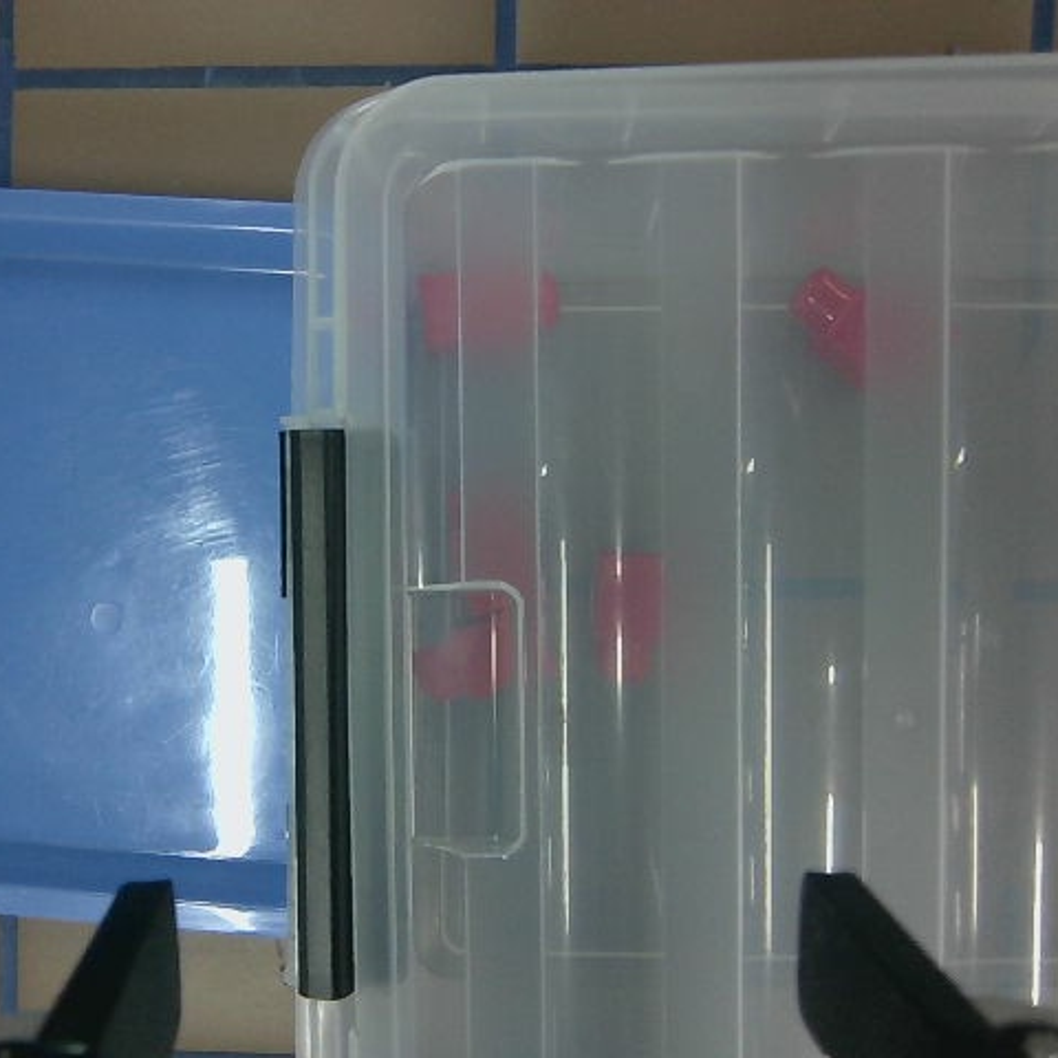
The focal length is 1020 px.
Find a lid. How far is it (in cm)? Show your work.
Pixel: (47, 671)
Edge pixels: (41, 913), (67, 194)
Apparent span = √((67 - 41)² + (913 - 194)²) = 719 px
Physical span ≈ 33.0 cm
Depth = focal length · physical span / apparent span = 1020 · 33.0 / 719 = 46.8 cm
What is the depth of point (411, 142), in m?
0.316
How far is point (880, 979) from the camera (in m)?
0.118
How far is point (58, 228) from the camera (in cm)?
46.7
